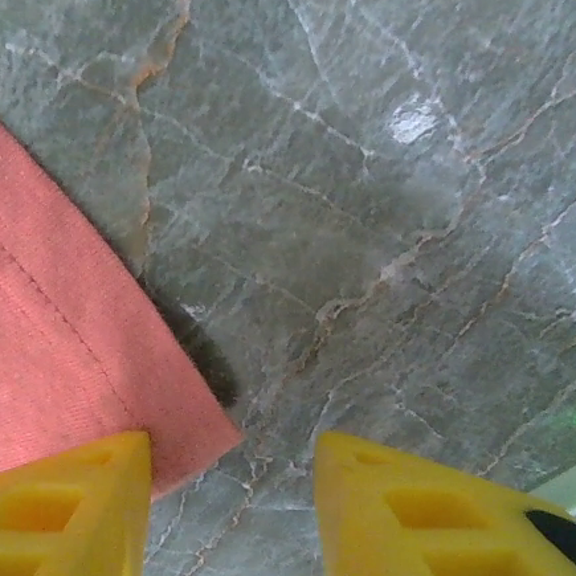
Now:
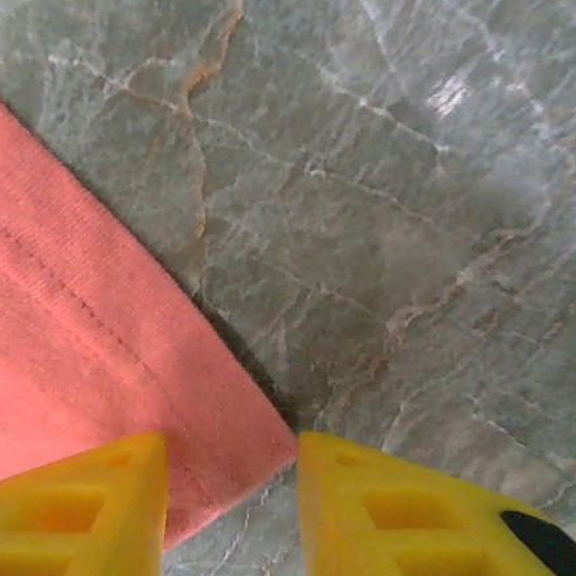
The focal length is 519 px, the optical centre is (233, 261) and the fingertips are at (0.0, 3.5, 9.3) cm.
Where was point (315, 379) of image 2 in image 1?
[250, 366]
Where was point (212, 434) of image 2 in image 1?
[154, 420]
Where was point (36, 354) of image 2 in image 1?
out of view
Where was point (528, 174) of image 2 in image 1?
[444, 181]
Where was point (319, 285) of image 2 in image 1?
[255, 275]
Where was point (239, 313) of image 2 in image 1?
[178, 298]
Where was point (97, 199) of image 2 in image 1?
[50, 177]
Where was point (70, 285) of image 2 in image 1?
[20, 259]
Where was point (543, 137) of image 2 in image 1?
[456, 148]
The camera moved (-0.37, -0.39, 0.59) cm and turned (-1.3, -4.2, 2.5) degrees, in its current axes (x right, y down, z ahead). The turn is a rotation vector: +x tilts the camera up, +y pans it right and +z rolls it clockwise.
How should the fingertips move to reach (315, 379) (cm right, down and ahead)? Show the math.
In image 1: (250, 366)
Lens distortion: small
Corrected for the turn = (250, 366) rotated by (1.3, 4.2, -2.5) degrees = (292, 353)
Parallax in y = 353 - 379 = -26 px
Pixels from centre = 353 - 261 = 92 px
Depth = (focal length * move down - pixels from centre * move ahead) / parallax = (519 * (-0.39) - 92 * 0.59) / (-26) = (-202.41 - 54.28) / (-26) = -256.69 / (-26) = 9.9 cm
Right of the camera = (x - centre x) * depth / focal length = (315 - 233) * 9.9 / 519 = 1.6 cm
Down from the camera = (y - centre y) * depth / focal length = (379 - 261) * 9.9 / 519 = 2.3 cm
Offset = (right, down, depth) - fingertips = (1.6, 2.3, 9.9) - (0.0, 3.5, 9.3) = (1.6, -1.2, 0.6) cm
Between the fingers? maybe
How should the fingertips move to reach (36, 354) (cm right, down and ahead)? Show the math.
In image 1: out of view, so can't triangulate
Depth ~ 8.8 cm
Right of the camera = (x - centre x) * depth / focal length = (36 - 233) * 8.8 / 519 = -3.3 cm
Down from the camera = (y - centre y) * depth / focal length = (354 - 261) * 8.8 / 519 = 1.6 cm
Offset = (right, down, depth) - fingertips = (-3.3, 1.6, 8.8) - (0.0, 3.5, 9.3) = (-3.3, -1.9, -0.5) cm
Between the fingers? no
